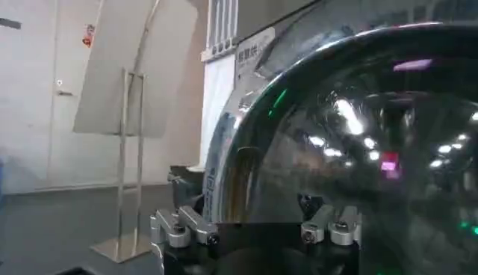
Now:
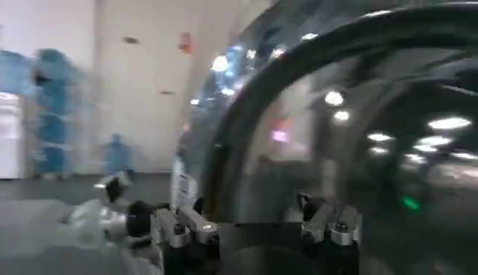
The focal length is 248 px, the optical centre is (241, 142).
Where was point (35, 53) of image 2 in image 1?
out of view
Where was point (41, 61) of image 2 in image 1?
out of view
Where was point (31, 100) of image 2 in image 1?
out of view
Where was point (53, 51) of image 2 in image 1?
out of view
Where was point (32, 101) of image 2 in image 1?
out of view
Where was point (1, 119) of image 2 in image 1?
out of view
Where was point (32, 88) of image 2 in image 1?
out of view
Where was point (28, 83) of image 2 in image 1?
out of view
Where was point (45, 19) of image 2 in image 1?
out of view
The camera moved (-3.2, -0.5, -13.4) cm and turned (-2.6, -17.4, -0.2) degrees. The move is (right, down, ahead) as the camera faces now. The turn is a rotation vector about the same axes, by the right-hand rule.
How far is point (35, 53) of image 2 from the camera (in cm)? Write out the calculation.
Same point in image 1: out of view, so can't triangulate
Depth ≈ 204.4 cm
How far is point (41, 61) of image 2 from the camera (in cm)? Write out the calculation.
Same point in image 1: out of view, so can't triangulate
Depth ≈ 203.1 cm
